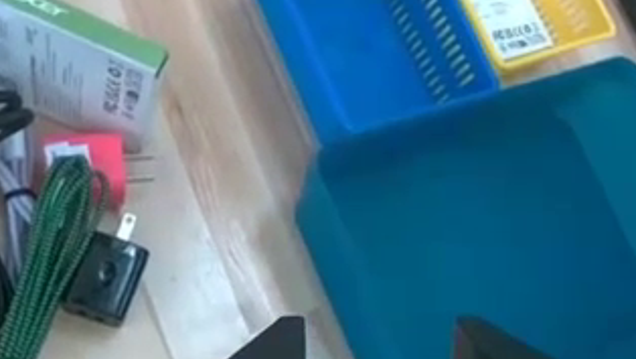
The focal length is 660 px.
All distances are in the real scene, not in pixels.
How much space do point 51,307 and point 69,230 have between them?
0.04 m

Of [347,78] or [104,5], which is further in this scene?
[347,78]

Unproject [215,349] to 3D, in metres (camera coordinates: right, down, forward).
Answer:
(-0.055, 0.093, 0.352)

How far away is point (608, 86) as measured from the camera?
0.46 m

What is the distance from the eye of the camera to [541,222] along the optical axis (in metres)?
0.45

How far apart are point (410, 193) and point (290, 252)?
9.1 cm

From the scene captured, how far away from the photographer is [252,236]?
1.253ft

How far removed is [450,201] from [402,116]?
91mm

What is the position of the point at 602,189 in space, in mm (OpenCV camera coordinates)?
(209, 8, 482)

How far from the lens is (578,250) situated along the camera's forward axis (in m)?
0.46

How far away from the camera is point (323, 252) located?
0.36 m

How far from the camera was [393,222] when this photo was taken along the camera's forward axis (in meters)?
0.41

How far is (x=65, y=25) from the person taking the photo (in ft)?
0.98

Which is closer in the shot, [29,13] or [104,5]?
[29,13]

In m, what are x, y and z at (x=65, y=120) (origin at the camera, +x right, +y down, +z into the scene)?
(-0.137, -0.031, 0.361)

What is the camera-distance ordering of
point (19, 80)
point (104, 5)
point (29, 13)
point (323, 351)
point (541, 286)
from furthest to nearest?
point (541, 286) > point (104, 5) > point (323, 351) > point (19, 80) > point (29, 13)

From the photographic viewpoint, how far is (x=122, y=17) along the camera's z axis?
0.41 metres

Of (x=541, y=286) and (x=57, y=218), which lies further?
(x=541, y=286)

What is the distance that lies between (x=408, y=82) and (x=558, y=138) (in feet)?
0.41

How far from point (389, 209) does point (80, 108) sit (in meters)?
0.19

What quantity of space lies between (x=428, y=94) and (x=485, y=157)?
0.191ft

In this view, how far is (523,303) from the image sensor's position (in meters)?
0.43

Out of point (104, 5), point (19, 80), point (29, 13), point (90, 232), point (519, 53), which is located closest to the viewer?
point (29, 13)
